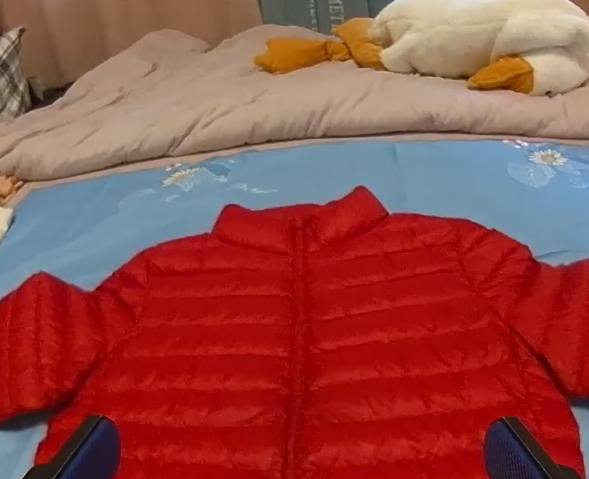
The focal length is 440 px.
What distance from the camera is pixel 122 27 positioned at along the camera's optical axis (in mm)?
1340

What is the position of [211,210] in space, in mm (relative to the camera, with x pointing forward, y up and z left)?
(587, 41, 113)

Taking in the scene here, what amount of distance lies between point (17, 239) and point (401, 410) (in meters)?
0.66

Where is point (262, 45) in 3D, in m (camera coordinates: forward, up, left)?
(1.161, 0.557, 0.091)

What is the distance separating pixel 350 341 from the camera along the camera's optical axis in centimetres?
34.2

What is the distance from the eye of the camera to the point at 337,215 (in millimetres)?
464

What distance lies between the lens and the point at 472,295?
351mm

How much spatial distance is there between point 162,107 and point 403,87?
1.561 feet

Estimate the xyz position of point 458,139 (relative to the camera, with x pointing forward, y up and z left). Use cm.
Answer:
(68.7, 17.4, -27.2)

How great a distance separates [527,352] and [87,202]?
68.5cm

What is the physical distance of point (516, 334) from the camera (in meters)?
0.31

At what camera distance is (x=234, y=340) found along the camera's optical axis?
14.06 inches

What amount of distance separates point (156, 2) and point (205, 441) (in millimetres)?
1483

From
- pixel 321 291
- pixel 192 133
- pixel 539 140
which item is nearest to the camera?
pixel 321 291

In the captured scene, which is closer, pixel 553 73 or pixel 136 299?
pixel 136 299

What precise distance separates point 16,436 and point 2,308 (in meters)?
0.14

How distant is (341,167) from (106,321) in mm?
396

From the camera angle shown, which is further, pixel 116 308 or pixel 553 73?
pixel 553 73

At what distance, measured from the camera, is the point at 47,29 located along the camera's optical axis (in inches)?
52.13

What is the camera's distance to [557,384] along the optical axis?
0.882 ft

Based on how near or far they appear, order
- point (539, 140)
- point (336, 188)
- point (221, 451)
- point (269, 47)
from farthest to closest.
point (269, 47), point (539, 140), point (336, 188), point (221, 451)

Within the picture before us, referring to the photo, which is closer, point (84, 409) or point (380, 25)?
point (84, 409)

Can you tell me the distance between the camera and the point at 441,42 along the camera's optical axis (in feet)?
2.47
